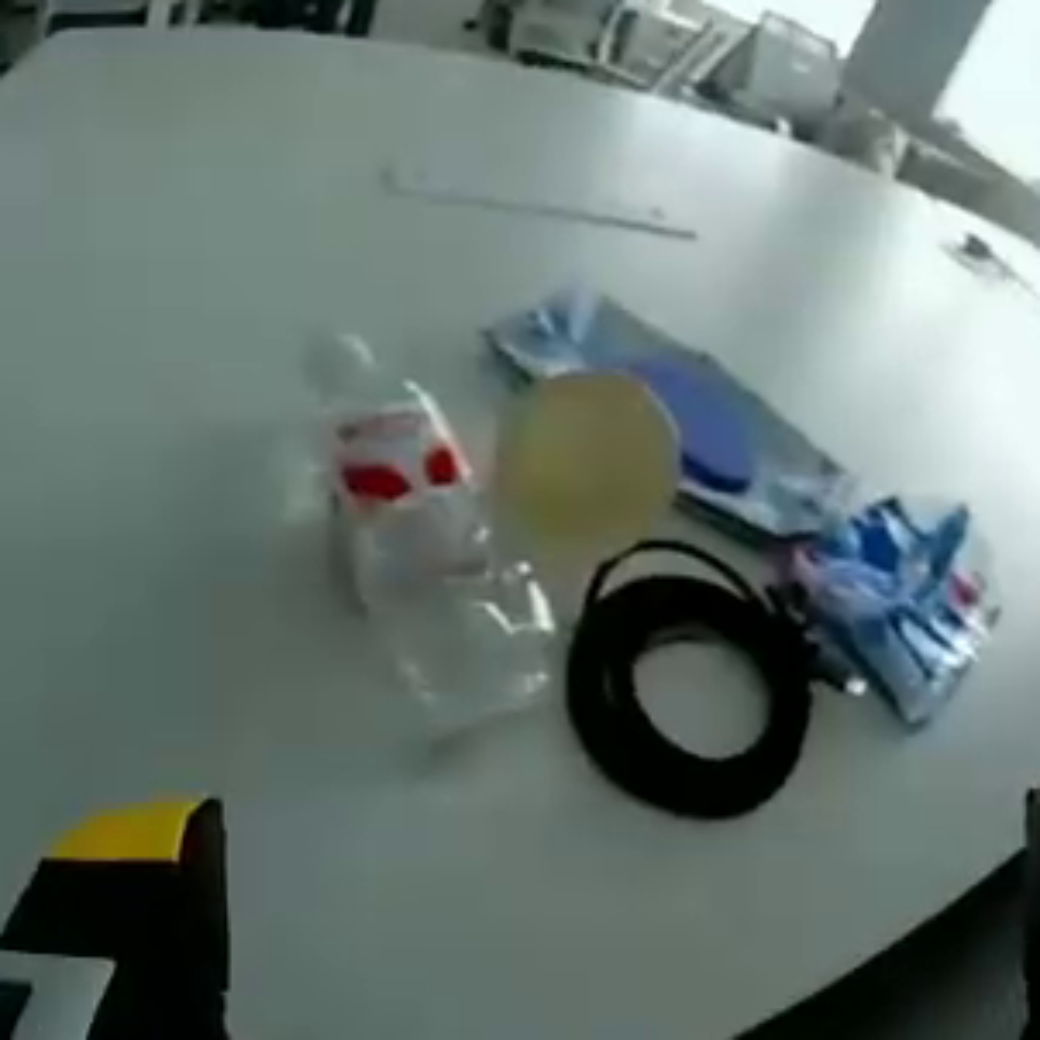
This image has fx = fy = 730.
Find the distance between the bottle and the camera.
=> 0.260m.
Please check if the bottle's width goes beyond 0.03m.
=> Yes.
